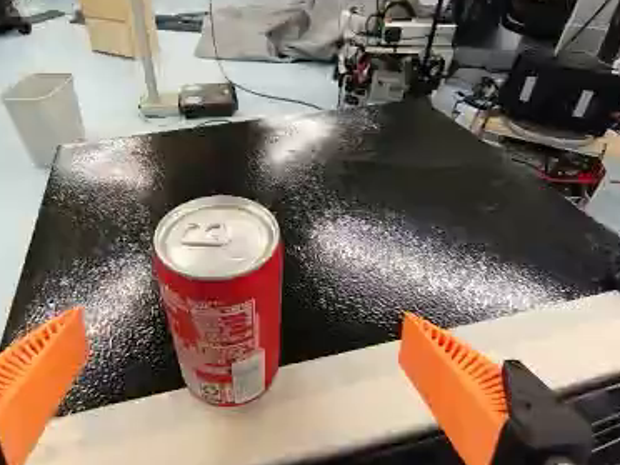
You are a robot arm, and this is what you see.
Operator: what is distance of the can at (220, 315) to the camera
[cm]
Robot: 16.8cm
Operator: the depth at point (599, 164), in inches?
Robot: 58.9in
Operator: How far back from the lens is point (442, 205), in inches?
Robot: 14.8in
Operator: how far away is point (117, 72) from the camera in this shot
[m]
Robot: 2.905m
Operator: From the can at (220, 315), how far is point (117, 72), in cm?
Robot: 335.6cm
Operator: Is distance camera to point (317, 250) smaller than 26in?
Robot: yes
